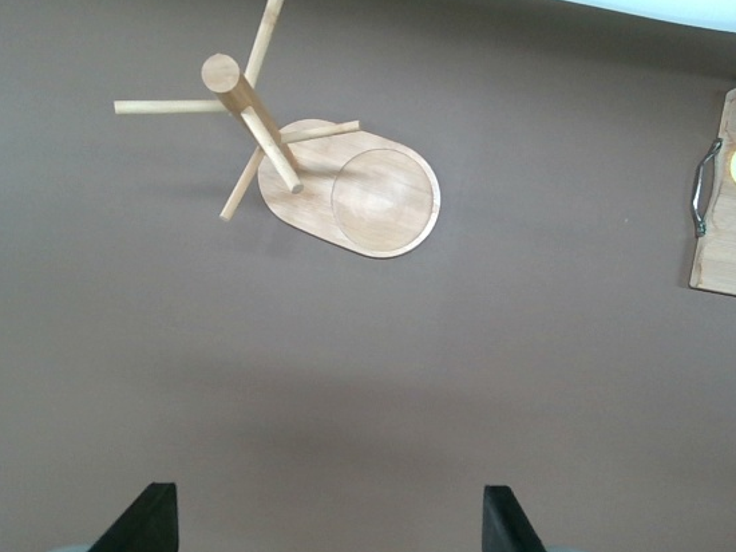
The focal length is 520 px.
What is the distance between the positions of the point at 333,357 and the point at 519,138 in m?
0.341

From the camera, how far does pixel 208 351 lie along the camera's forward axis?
620 mm

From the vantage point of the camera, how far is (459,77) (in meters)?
0.620

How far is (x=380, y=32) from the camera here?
61.9cm

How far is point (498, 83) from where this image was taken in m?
0.620

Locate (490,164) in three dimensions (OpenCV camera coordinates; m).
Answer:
(0.145, -0.132, 0.621)

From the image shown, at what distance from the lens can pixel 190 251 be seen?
61.9cm

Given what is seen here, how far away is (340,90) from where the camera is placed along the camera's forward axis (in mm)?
619

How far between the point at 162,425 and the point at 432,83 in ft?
1.713

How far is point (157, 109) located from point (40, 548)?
57.8cm

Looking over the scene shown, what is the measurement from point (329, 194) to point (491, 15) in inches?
11.15

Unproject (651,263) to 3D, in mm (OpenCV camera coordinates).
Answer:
(340, -15, 622)

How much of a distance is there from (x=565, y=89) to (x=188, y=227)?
476 mm

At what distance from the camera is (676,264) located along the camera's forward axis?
0.622 metres

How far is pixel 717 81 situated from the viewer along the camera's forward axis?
24.47 inches

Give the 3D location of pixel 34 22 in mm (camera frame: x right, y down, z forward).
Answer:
(-392, -297, 615)

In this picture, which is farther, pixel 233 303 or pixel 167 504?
pixel 233 303

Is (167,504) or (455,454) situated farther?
(455,454)

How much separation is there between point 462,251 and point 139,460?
46.7 centimetres

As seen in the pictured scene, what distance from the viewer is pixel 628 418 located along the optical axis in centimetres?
62.4

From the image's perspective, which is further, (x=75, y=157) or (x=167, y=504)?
(x=75, y=157)
